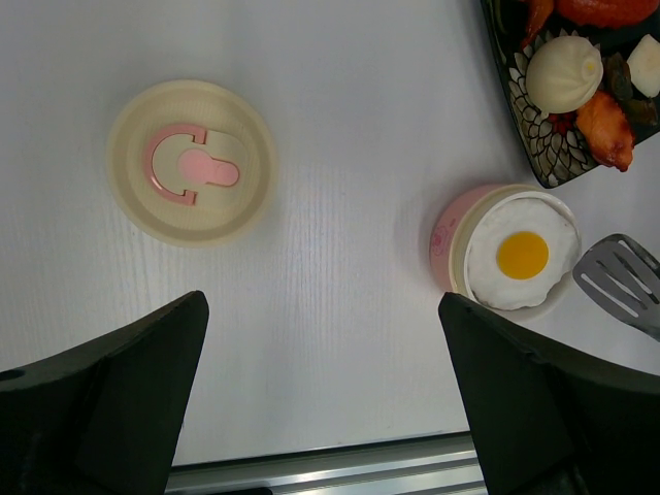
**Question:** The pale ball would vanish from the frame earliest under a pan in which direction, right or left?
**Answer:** left

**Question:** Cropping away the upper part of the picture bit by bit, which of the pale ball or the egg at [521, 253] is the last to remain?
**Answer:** the egg

